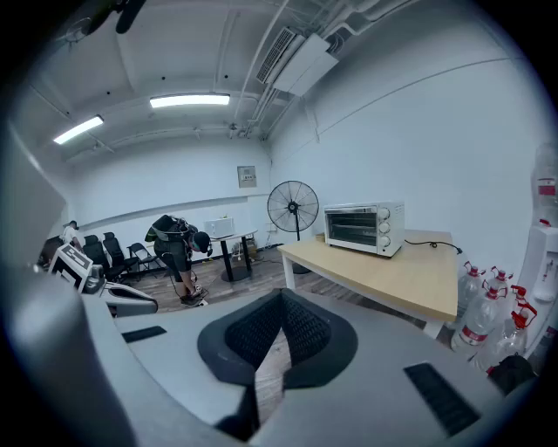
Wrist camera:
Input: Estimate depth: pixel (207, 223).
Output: 1.72 metres.
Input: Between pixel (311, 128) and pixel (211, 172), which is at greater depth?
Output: Pixel (211, 172).
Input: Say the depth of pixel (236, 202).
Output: 3.07 metres.
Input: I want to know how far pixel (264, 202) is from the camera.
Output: 3.40 metres.
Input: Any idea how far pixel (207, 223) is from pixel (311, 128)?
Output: 2.24 metres.
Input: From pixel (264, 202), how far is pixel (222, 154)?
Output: 1.60 metres.
